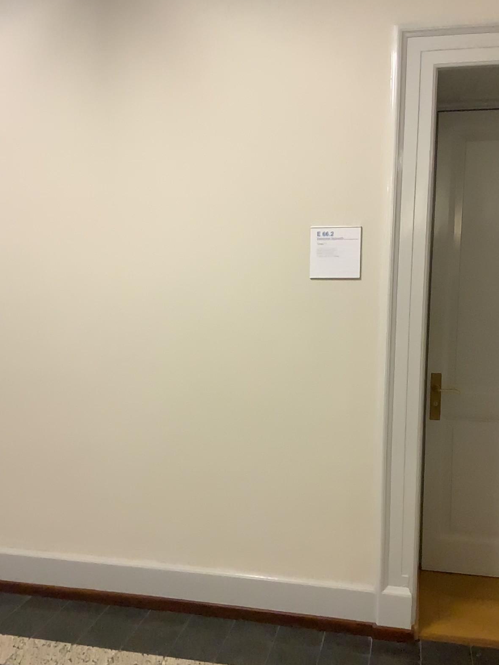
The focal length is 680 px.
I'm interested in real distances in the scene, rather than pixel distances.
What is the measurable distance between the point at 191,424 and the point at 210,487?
302 mm

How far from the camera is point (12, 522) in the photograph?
333cm

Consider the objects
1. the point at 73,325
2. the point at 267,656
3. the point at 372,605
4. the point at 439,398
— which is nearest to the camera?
the point at 267,656

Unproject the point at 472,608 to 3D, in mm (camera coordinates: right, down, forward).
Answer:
(1000, 1243, 3017)

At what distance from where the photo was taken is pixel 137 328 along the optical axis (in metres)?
3.07

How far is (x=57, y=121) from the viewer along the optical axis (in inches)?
121

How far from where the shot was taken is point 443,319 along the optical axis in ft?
11.0

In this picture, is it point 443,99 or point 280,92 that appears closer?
point 280,92

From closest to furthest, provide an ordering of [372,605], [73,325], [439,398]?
[372,605] → [73,325] → [439,398]

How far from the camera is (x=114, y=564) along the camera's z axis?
319 cm

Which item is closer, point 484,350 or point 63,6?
point 63,6

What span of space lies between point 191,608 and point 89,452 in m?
0.85

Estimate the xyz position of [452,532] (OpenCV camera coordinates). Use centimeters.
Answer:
(104, 102, 343)

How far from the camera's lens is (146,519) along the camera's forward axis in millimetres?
3149

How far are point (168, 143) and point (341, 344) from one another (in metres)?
1.14

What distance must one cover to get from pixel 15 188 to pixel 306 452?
5.86 feet

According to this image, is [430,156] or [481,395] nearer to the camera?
[430,156]

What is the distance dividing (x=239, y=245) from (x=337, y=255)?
16.9 inches

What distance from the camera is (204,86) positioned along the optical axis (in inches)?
114

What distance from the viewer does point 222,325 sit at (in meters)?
2.98

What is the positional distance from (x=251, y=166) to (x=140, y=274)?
686mm

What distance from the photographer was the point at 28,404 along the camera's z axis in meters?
3.25

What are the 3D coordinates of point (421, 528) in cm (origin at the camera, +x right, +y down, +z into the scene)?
(75, 86, 294)
